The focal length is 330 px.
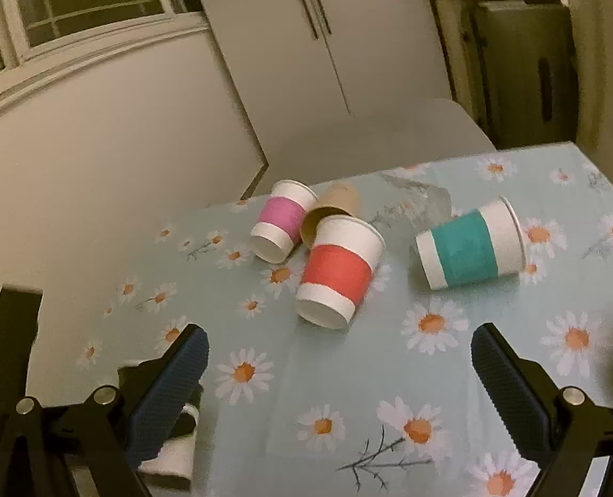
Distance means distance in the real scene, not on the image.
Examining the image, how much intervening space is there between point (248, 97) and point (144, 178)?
2.593 ft

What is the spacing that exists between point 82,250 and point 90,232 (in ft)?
0.185

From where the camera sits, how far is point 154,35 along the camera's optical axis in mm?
977

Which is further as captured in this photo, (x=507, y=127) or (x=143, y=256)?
(x=507, y=127)

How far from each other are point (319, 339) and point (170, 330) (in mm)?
211

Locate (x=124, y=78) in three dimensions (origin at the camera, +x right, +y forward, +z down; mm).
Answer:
(-632, 872, -562)

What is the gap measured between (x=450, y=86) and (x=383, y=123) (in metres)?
0.798

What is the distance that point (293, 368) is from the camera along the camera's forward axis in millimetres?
290

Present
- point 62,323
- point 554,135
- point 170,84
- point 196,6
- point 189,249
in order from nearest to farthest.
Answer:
point 189,249
point 62,323
point 554,135
point 170,84
point 196,6

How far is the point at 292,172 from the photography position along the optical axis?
72.6 centimetres

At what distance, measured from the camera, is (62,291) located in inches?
25.86

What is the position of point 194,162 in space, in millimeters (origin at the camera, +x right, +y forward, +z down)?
(-454, 1230, -338)

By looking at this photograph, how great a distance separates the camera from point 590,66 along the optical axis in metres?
0.553

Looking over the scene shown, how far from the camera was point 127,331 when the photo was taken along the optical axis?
1.390 ft

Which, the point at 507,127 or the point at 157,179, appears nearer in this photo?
the point at 507,127

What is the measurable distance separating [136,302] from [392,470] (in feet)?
1.456

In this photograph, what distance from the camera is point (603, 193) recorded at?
0.280 m

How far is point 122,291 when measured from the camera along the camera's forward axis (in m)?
0.519

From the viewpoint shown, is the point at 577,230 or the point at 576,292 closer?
the point at 576,292

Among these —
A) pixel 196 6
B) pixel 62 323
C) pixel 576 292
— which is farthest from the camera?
pixel 196 6

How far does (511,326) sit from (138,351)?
429mm

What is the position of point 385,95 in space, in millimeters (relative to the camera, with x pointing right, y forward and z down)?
(358, 1374, -712)

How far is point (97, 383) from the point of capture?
35.8 centimetres
